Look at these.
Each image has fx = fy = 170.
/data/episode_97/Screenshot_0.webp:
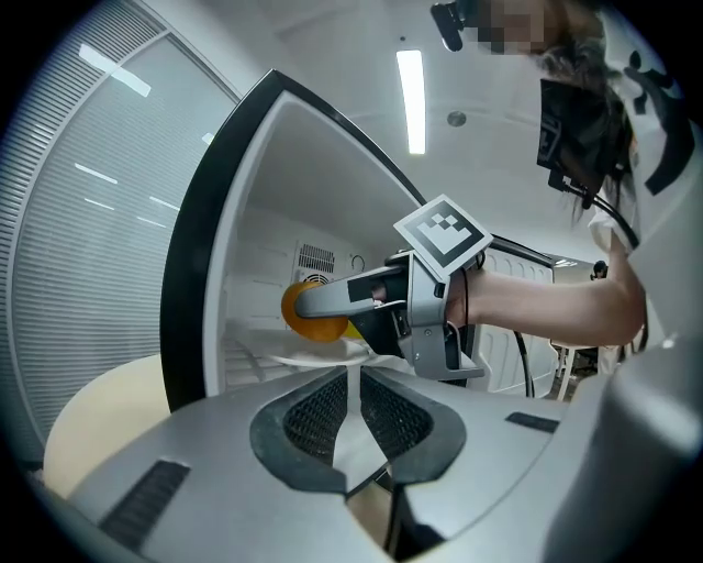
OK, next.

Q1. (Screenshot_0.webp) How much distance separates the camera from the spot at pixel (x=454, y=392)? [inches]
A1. 2.5 in

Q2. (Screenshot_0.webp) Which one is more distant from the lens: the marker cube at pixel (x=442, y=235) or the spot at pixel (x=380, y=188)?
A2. The spot at pixel (x=380, y=188)

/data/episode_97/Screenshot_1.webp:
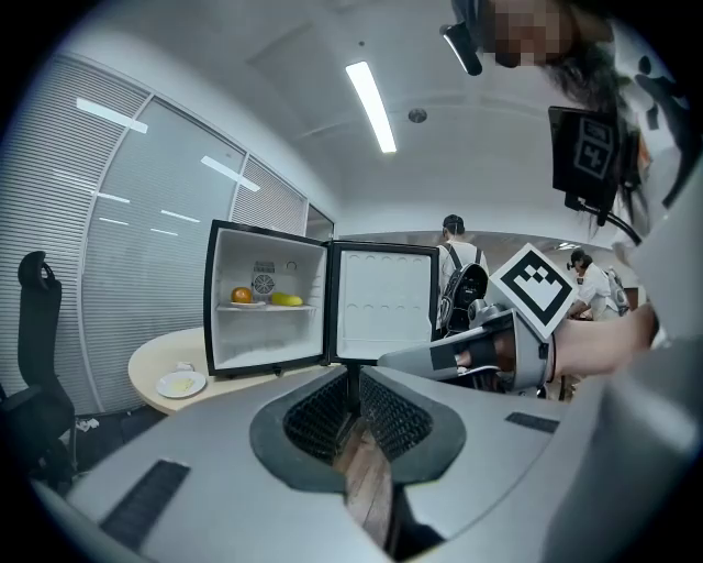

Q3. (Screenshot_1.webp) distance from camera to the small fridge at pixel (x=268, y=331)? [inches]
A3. 26.0 in

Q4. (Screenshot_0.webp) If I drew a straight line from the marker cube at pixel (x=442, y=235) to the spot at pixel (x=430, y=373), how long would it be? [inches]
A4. 4.8 in

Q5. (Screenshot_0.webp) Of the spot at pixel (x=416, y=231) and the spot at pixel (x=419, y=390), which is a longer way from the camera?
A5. The spot at pixel (x=416, y=231)

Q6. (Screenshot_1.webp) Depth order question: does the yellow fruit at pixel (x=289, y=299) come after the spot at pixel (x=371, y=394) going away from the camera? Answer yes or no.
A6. Yes

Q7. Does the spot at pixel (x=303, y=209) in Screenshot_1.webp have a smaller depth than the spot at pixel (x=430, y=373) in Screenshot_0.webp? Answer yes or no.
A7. No

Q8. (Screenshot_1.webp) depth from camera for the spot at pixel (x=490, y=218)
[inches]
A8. 78.7 in

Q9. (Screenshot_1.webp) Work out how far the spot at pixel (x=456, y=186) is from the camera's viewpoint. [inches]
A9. 85.6 in

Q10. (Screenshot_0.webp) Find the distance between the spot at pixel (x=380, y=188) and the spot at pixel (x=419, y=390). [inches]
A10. 8.8 in

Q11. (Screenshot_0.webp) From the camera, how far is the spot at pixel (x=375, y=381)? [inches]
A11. 3.5 in

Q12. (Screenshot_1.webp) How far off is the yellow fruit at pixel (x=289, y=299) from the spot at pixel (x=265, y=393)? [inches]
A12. 23.4 in

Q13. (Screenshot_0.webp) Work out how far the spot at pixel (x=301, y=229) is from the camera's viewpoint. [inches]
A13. 12.5 in

